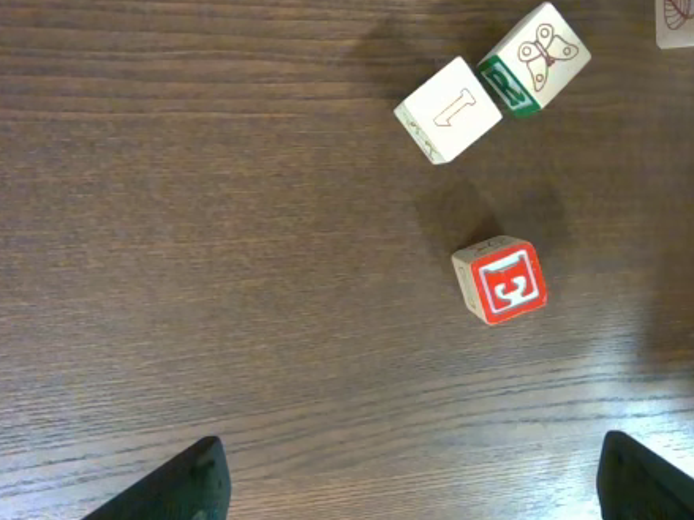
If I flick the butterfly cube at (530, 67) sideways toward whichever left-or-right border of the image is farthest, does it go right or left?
left
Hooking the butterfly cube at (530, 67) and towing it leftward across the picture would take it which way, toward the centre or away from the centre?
toward the centre
